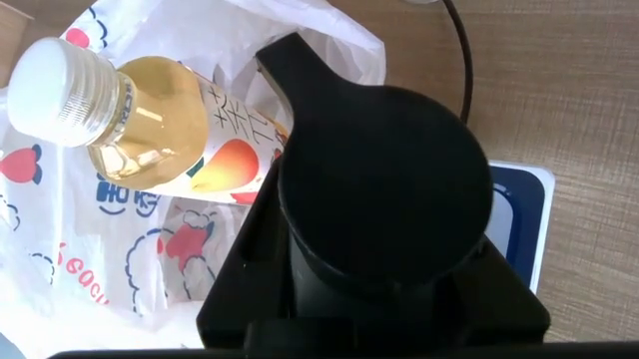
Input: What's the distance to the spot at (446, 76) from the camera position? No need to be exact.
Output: 0.23 meters
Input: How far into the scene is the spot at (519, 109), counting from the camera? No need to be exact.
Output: 0.21 meters
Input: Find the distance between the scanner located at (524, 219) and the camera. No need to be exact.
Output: 0.15 meters
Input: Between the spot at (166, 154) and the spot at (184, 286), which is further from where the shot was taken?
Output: the spot at (184, 286)
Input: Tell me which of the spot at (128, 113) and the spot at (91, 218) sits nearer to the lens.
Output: the spot at (128, 113)
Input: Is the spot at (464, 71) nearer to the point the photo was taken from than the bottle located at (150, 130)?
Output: no
